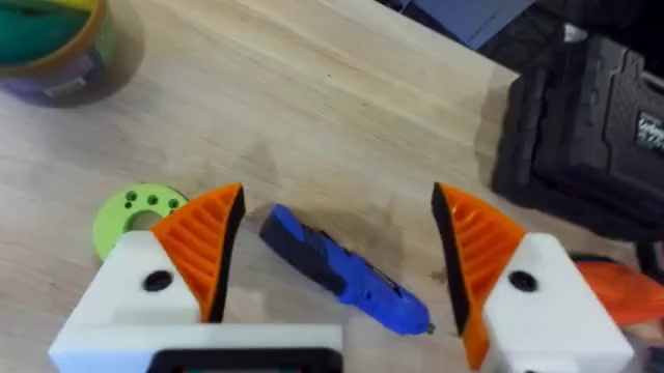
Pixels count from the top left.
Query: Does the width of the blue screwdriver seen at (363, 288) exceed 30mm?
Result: yes
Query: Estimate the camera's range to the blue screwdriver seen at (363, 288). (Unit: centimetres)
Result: It's 37.3cm away.
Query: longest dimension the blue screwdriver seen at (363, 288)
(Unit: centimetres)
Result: It comes to about 19.9cm.
